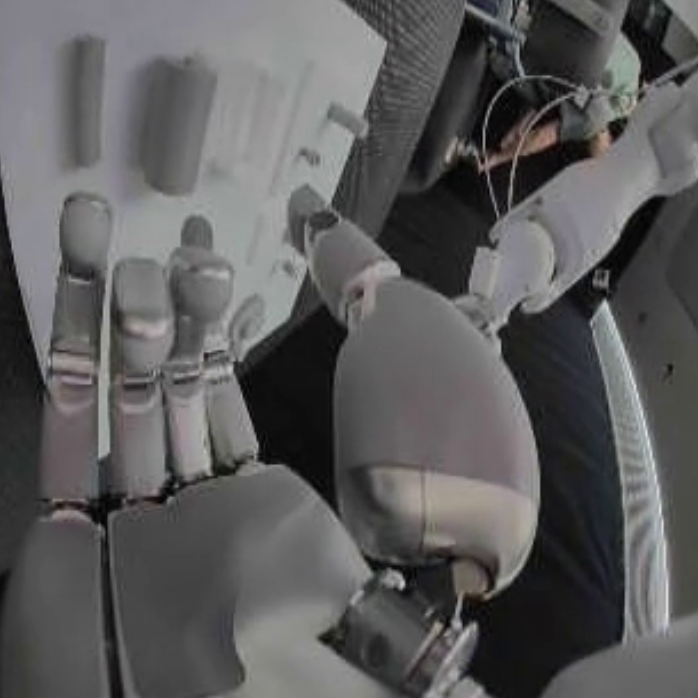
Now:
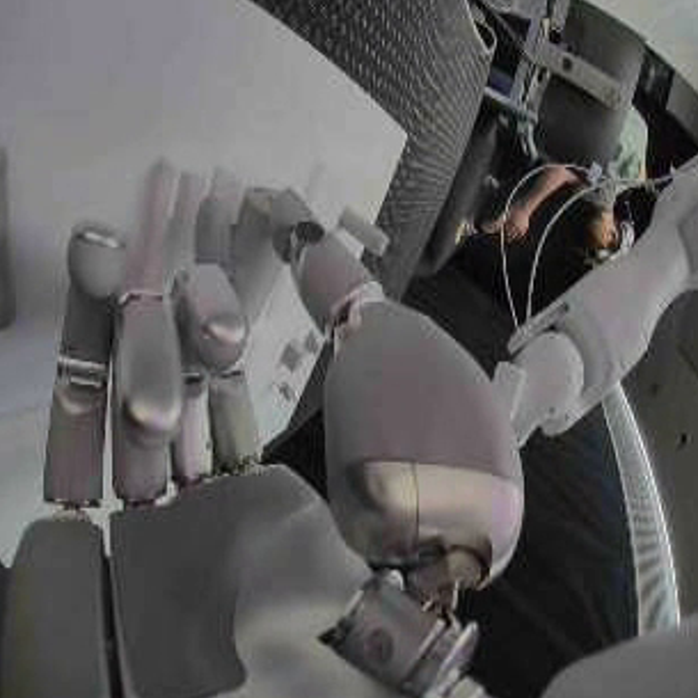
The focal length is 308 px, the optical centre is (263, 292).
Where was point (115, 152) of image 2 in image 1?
[164, 47]
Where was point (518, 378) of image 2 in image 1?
[497, 262]
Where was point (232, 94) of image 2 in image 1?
[243, 7]
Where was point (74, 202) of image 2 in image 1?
[134, 83]
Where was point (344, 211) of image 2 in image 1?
[332, 105]
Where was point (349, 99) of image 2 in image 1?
[332, 11]
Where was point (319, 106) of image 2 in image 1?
[308, 16]
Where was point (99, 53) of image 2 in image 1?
out of view
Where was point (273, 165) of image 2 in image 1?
[274, 62]
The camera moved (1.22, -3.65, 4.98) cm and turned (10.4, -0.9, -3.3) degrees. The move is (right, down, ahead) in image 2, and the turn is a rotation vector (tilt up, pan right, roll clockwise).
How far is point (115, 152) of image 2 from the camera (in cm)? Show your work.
Match in image 1: (164, 47)
Lens distortion: too large to triangulate
Estimated depth ~ 10.6 cm
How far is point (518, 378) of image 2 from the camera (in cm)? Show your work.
Match in image 1: (497, 262)
Lens distortion: too large to triangulate
Estimated depth ~ 27.5 cm
